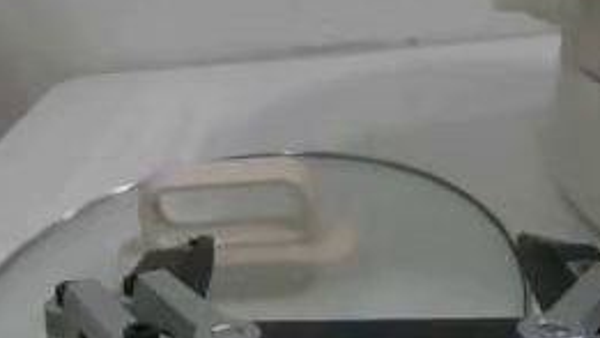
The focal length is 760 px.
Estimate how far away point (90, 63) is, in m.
0.74
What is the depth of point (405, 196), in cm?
45.5
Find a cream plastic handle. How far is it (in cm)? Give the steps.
Location: (283, 231)
Edge pixels: (138, 203), (318, 200)
Size in the image = √((318 − 138)² + (203 − 200)²) = 180 px
Physical size ≈ 8.8 cm
Depth = focal length × physical size ÷ size in the image = 760 × 8.8 ÷ 180 = 37.2 cm
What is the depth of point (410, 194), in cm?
45.7
